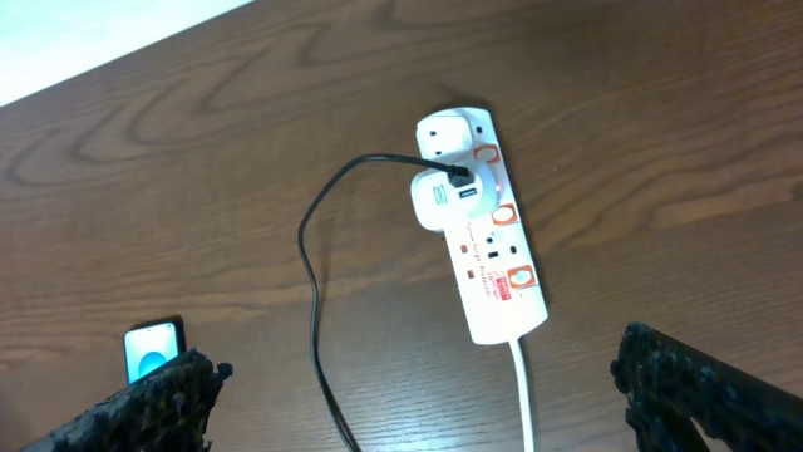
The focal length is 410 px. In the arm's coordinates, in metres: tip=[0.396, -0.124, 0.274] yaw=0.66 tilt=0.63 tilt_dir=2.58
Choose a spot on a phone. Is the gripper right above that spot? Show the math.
Phone: pixel (154, 343)
Spot straight below the gripper: (473, 314)
Gap right in the picture: about -0.347 m
Gap up in the picture: about -0.039 m
Picture right, in the arm's axes = (cos(yaw), sin(yaw)) = (cos(0.66), sin(0.66)) = (0.790, 0.613)
Picture up, in the arm's axes = (-sin(yaw), cos(yaw)) = (-0.613, 0.790)
Move = gap right * picture right + gap up * picture up = -0.347 * (0.790, 0.613) + (-0.039) * (-0.613, 0.790) = (-0.250, -0.244) m
Goal = tip + move = (0.396, -0.124) + (-0.250, -0.244) = (0.146, -0.368) m
Distance to move = sqrt((-0.250)^2 + (-0.244)^2) = 0.349 m
Lined up (within 0.02 m)? 0.349 >= 0.02, so no
